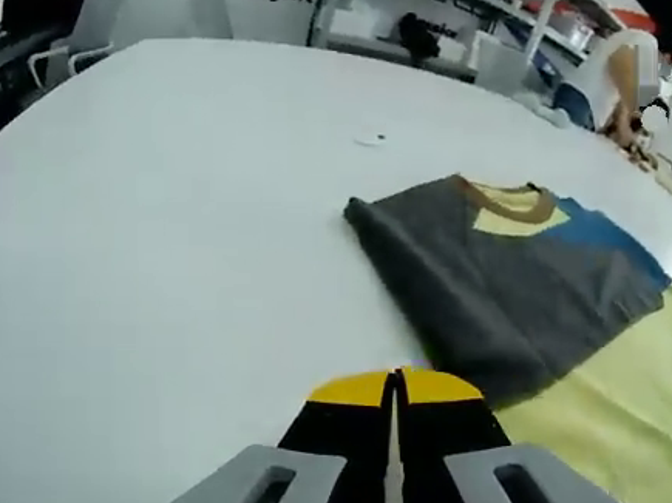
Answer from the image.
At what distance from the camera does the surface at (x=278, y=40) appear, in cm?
202.1
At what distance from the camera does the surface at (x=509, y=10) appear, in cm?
151.7
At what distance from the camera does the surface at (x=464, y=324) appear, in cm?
15.1
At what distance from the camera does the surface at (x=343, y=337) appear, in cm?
15.2
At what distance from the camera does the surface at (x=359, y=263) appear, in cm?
19.1
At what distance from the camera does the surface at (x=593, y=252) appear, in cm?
24.5
